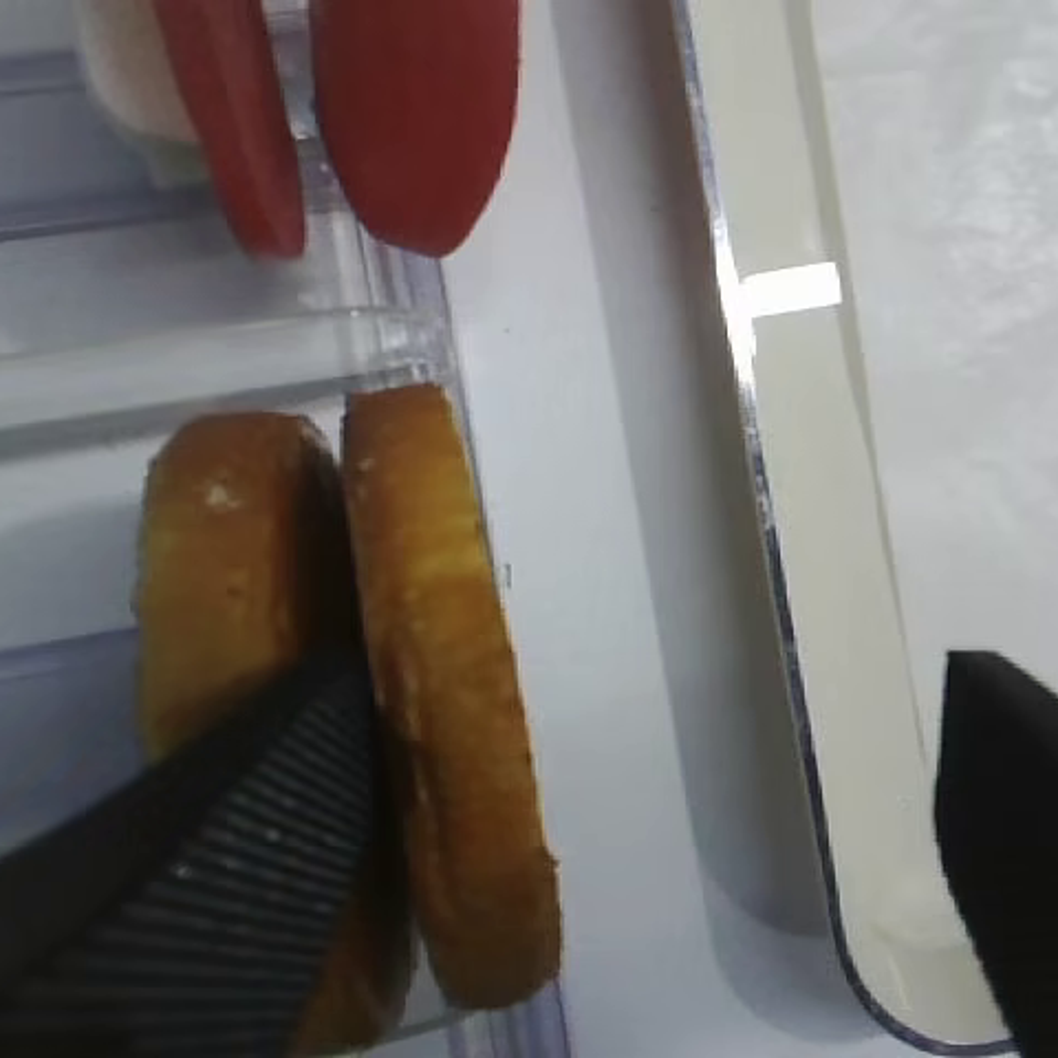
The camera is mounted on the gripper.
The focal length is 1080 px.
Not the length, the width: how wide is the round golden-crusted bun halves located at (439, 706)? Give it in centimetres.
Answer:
About 1.6 cm
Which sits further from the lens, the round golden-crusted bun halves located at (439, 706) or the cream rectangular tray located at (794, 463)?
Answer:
The cream rectangular tray
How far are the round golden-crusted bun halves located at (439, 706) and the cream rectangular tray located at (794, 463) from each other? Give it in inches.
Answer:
About 5.0 in
